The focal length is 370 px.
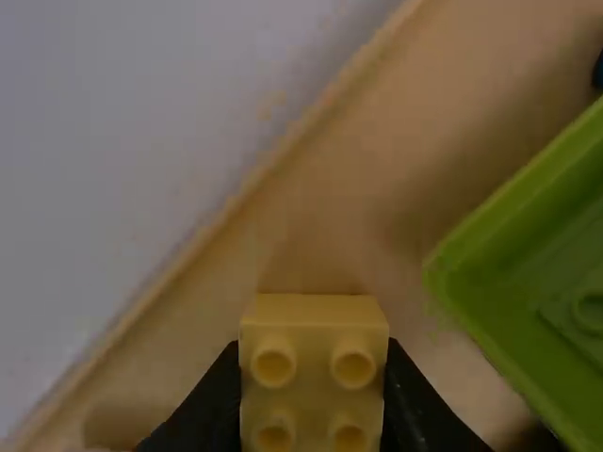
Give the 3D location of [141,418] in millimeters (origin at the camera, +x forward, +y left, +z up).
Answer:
(106, 49, -55)

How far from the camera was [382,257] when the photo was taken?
9.6 cm

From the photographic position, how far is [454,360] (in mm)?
103

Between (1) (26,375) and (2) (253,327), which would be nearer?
(2) (253,327)

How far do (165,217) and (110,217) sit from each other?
0.014 meters

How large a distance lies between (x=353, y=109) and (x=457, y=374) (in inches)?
3.08

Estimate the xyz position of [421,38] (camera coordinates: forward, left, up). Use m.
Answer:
(0.086, -0.026, 0.045)

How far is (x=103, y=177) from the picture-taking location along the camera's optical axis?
0.301 feet

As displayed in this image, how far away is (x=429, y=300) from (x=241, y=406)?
2.15 inches

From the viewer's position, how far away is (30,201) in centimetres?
9.3

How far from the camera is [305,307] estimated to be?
87 mm

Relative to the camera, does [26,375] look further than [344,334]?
Yes

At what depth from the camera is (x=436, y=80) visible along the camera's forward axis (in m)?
0.088

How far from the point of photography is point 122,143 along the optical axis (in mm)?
90

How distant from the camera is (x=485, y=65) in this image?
0.286 ft

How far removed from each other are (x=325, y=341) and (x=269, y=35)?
70 millimetres

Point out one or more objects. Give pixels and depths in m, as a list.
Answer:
- yellow block (313,316): 0.081 m
